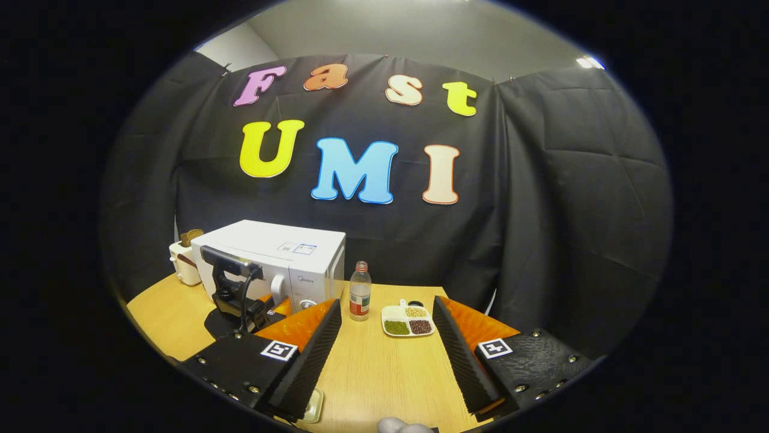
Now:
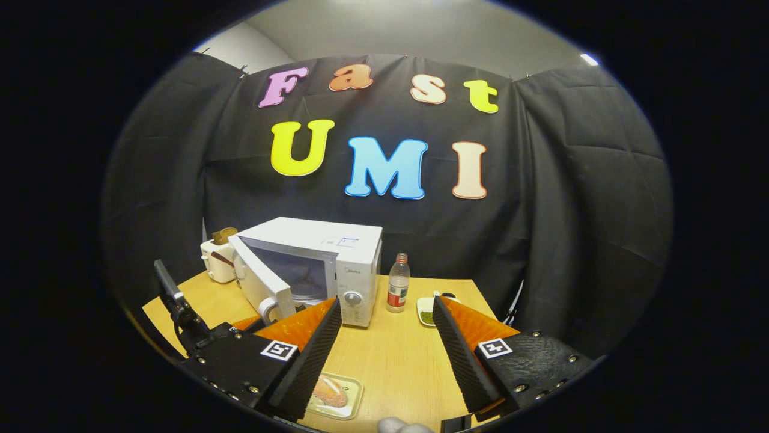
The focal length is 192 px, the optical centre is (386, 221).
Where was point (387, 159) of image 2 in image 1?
[355, 161]
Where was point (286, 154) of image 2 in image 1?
[255, 155]
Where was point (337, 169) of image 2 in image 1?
[304, 172]
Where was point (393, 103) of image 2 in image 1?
[367, 103]
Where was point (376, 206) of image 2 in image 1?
[343, 210]
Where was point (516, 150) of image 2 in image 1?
[492, 154]
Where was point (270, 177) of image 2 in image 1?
[239, 178]
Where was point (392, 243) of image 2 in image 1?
[358, 249]
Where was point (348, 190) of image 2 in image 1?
[314, 193]
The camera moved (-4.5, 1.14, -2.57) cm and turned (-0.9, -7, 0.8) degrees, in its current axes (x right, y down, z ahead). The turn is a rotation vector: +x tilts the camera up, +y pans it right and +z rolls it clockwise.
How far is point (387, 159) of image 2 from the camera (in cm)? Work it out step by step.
Match in image 1: (355, 161)
Lens distortion: too large to triangulate
Estimated depth ≈ 80.3 cm
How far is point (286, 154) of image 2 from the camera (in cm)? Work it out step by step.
Match in image 1: (255, 155)
Lens distortion: too large to triangulate
Estimated depth ≈ 79.1 cm
